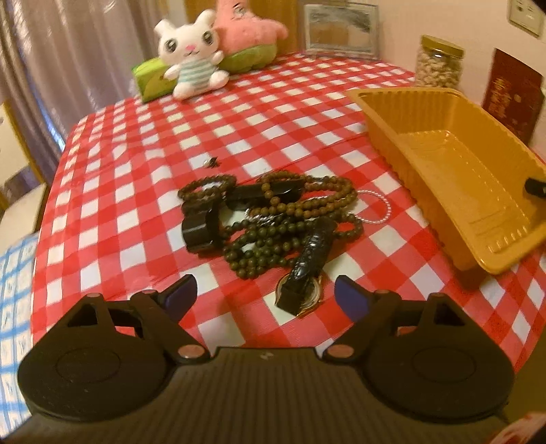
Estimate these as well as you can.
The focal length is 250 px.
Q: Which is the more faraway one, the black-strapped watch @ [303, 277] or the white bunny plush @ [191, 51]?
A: The white bunny plush
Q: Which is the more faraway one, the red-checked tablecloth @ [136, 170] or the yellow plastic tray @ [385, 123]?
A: The red-checked tablecloth
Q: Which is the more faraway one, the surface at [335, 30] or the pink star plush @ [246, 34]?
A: The surface at [335, 30]
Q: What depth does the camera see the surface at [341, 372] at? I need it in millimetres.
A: 51 mm
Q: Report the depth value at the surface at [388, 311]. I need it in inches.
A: 3.0 in
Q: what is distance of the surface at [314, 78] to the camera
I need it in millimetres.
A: 476 mm
